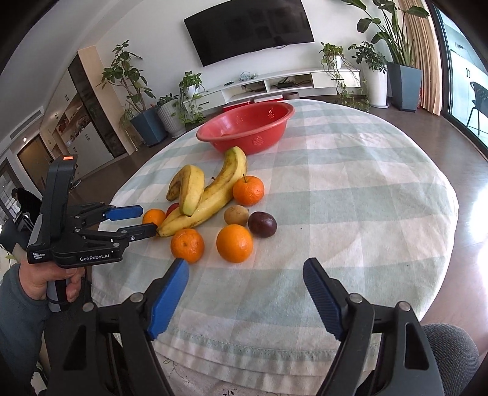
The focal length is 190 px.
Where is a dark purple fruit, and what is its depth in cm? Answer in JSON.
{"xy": [261, 223], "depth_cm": 18.0}
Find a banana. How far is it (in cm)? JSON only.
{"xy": [217, 194], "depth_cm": 22.8}
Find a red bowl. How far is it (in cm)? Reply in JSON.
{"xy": [267, 129], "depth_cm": 26.8}
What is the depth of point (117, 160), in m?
2.75
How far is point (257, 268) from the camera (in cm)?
16.9
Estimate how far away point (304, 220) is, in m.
0.19
